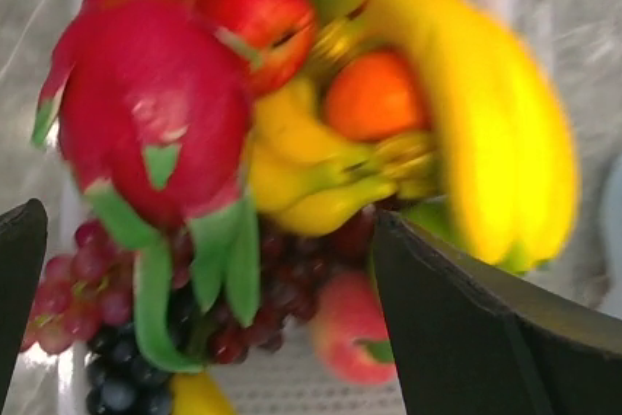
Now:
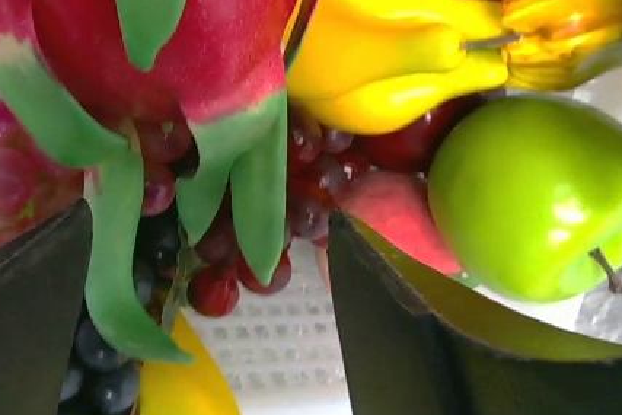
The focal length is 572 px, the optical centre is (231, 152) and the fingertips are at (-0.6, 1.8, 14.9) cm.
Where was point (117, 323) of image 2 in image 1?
[155, 351]
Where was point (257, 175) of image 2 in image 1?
[237, 258]
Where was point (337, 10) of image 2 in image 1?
[282, 156]
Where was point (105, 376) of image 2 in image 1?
[149, 393]
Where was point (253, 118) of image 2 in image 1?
[224, 216]
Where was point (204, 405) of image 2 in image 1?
out of view
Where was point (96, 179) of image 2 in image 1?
[142, 260]
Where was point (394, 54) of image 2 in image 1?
[311, 178]
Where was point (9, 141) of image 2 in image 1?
[93, 243]
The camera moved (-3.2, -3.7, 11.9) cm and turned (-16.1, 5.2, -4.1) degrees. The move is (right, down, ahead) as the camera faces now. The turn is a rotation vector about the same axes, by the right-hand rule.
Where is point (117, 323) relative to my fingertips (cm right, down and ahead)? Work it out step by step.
In image 1: (155, 351)
Lens distortion: small
With the camera's turn undone = (155, 351) rotated by (16.1, -5.2, 4.1) degrees = (99, 177)
Parallax in y = 177 - 323 = -146 px
Pixels from centre = 177 - 152 = 25 px
Depth = (focal length * move down - pixels from centre * move ahead) / parallax = (572 * (-3.7) - 25 * 11.9) / (-146) = (-2116.4 - 297.5) / (-146) = -2413.9 / (-146) = 16.5 cm
Right of the camera = (x - centre x) * depth / focal length = (117 - 231) * 16.5 / 572 = -3.3 cm
Down from the camera = (y - centre y) * depth / focal length = (323 - 152) * 16.5 / 572 = 4.9 cm
From the fingertips = (right, down, depth) - fingertips = (-3.3, 4.9, 16.5) - (-0.6, 1.8, 14.9) = (-2.7, 3.1, 1.6) cm
Is that point where the fingertips would close? no
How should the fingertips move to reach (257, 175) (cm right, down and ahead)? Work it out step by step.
In image 1: (237, 258)
Lens distortion: small
With the camera's turn undone = (237, 258) rotated by (16.1, -5.2, 4.1) degrees = (183, 94)
Parallax in y = 94 - 175 = -81 px
Pixels from centre = 94 - 152 = -58 px
Depth = (focal length * move down - pixels from centre * move ahead) / parallax = (572 * (-3.7) - (-58) * 11.9) / (-81) = (-2116.4 - (-690.2)) / (-81) = -1426.2 / (-81) = 17.6 cm
Right of the camera = (x - centre x) * depth / focal length = (257 - 231) * 17.6 / 572 = 0.8 cm
Down from the camera = (y - centre y) * depth / focal length = (175 - 152) * 17.6 / 572 = 0.7 cm
From the fingertips = (right, down, depth) - fingertips = (0.8, 0.7, 17.6) - (-0.6, 1.8, 14.9) = (1.4, -1.1, 2.7) cm
Is that point where the fingertips would close? no
